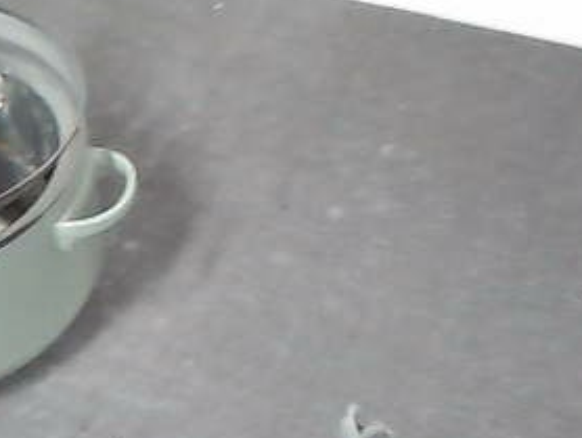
how far away is the bench at (415, 271) from the camera in this shot
[m] Return JSON.
=> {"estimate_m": 0.692}
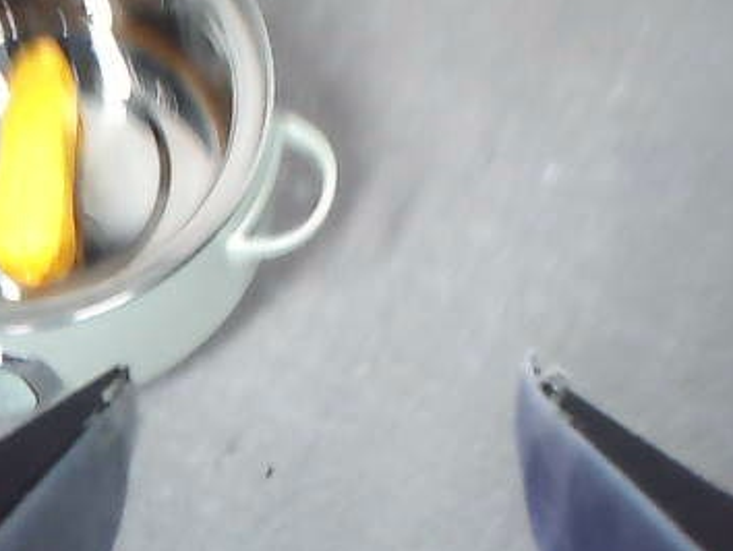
how far away is the corn at (38, 164) from the camera in this shot
[m] Return JSON.
=> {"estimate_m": 0.458}
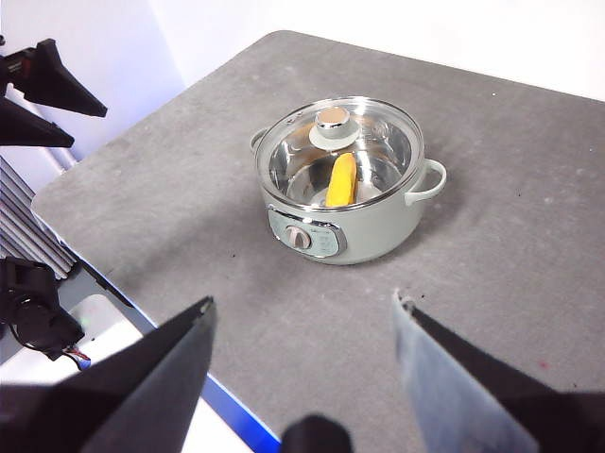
how far away is the pot at (373, 237) from the camera in this shot
[m] Return JSON.
=> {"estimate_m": 0.566}
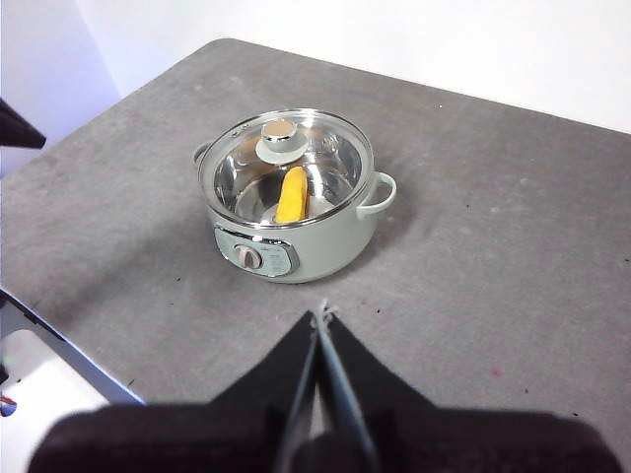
how far away is the corn at (293, 195) from the camera in this shot
[m] Return JSON.
=> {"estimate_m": 0.638}
